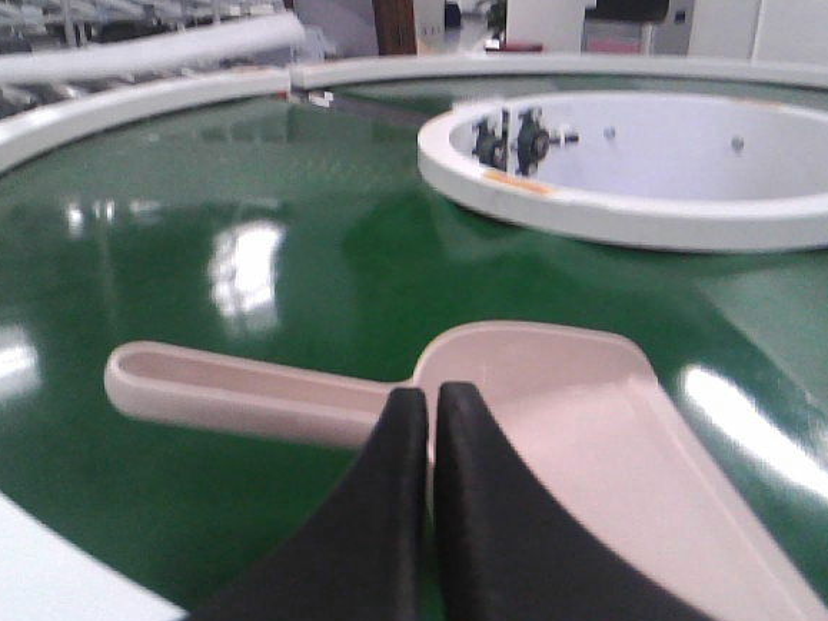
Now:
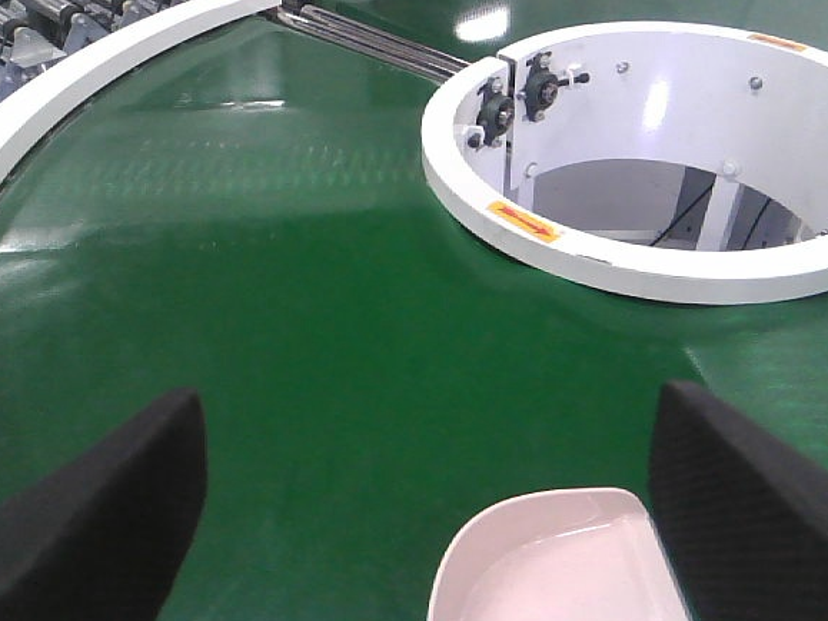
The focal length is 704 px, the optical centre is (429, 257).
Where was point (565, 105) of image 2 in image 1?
[556, 164]
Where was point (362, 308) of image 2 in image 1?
[353, 251]
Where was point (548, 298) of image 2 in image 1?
[544, 247]
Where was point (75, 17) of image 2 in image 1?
hidden
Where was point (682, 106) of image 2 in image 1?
[670, 170]
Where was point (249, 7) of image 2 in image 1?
[260, 87]
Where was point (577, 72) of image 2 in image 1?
[567, 132]
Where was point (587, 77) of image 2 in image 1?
[576, 138]
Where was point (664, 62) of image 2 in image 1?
[649, 128]
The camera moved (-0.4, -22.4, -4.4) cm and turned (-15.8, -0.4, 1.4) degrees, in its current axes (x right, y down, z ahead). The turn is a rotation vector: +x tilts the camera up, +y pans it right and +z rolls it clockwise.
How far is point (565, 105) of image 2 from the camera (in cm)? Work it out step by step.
In image 1: (556, 164)
Lens distortion: small
Corrected for the turn = (556, 164) rotated by (15.8, 0.4, -1.4) degrees = (567, -50)
Parallax in y = -50 − 105 = -155 px
Pixels from centre = -50 − 257 = -307 px
Depth = (focal length × move down − pixels from centre × move ahead) / parallax = (704 × (-22.4) − (-307) × (-4.4)) / (-155) = (-15769.6 − 1350.8) / (-155) = -17120.4 / (-155) = 110.5 cm
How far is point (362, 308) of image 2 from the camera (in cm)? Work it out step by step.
In image 1: (353, 251)
Lens distortion: small
Corrected for the turn = (353, 251) rotated by (15.8, 0.4, -1.4) degrees = (352, 53)
Parallax in y = 53 − 308 = -255 px
Pixels from centre = 53 − 257 = -204 px
Depth = (focal length × move down − pixels from centre × move ahead) / parallax = (704 × (-22.4) − (-204) × (-4.4)) / (-255) = (-15769.6 − 897.6) / (-255) = -16667.2 / (-255) = 65.4 cm
